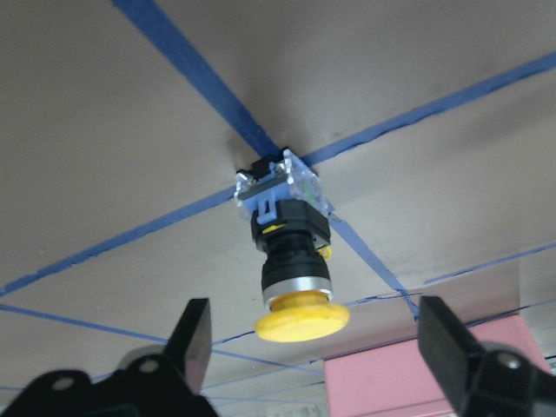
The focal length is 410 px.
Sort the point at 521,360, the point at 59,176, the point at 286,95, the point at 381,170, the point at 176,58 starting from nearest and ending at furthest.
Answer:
1. the point at 521,360
2. the point at 176,58
3. the point at 286,95
4. the point at 59,176
5. the point at 381,170

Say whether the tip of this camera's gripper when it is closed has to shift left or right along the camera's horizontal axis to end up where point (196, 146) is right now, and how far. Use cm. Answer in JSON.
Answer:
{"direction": "left", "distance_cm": 4.8}

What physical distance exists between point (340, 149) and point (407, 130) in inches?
1.19

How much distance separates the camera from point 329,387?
60.9 centimetres

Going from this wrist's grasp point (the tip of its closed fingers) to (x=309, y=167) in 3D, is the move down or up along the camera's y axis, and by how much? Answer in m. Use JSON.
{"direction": "up", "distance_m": 0.057}

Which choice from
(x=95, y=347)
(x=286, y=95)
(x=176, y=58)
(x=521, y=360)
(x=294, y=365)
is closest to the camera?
(x=521, y=360)

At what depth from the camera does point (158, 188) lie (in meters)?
0.189

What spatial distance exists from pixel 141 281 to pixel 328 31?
217 millimetres

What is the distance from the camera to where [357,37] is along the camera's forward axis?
13.2 cm

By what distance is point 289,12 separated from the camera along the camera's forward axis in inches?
4.74

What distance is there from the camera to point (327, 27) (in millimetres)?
126

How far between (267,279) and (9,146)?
0.358ft

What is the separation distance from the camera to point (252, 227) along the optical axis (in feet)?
0.547

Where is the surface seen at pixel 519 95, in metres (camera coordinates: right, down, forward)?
(0.096, -0.046, 0.166)

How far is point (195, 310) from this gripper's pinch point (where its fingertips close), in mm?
49

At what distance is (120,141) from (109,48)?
0.143 ft

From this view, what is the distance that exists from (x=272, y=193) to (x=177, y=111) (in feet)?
0.156

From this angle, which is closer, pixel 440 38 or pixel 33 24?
pixel 33 24

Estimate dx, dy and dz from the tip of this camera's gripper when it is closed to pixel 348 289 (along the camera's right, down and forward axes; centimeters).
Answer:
(4.5, 3.5, 20.4)

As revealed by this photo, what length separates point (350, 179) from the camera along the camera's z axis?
20.5cm

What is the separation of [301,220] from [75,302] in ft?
0.725

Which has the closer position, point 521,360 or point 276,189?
point 521,360

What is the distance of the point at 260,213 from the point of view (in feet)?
0.534

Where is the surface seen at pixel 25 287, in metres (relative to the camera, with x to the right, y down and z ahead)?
(-0.167, 0.052, 0.261)

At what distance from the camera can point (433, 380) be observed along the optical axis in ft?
1.820

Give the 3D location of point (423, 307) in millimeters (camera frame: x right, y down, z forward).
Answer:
(48, 35, 141)
